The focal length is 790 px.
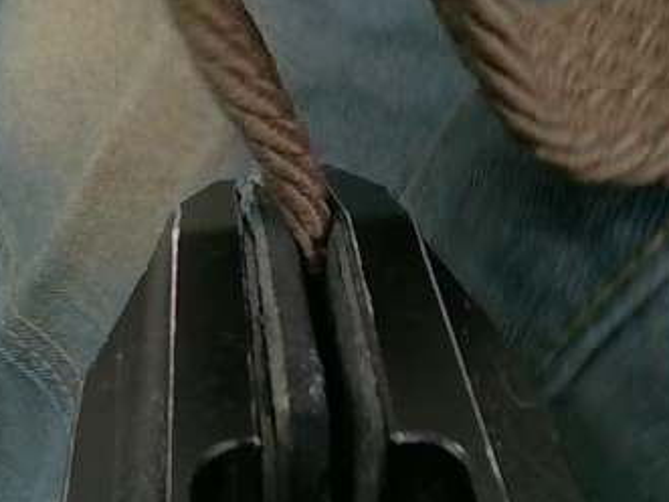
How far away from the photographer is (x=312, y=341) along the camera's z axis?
66 millimetres

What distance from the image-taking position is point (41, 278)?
22.1 centimetres

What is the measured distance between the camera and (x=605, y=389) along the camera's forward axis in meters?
0.097

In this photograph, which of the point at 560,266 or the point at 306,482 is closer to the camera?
the point at 306,482

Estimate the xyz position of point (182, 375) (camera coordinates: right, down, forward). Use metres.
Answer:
(-0.012, 0.009, 0.060)

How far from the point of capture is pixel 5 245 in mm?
242

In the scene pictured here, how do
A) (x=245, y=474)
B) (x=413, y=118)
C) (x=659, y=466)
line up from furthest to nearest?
1. (x=413, y=118)
2. (x=659, y=466)
3. (x=245, y=474)

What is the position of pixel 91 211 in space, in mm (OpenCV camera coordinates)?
(-67, -11, 211)

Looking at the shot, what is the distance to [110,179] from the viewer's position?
209mm

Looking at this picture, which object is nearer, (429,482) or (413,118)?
(429,482)

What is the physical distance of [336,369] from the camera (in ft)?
0.220

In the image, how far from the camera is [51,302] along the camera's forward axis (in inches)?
8.48

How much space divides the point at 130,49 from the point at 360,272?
0.171m

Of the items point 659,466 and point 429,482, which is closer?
point 429,482

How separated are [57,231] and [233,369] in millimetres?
175

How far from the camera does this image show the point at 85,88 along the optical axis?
231mm

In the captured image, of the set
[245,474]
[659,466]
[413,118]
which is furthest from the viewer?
[413,118]

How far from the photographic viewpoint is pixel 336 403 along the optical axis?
0.218 feet

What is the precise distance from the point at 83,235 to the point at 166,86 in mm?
48

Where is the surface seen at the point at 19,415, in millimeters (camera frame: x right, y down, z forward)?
(-88, 46, 214)
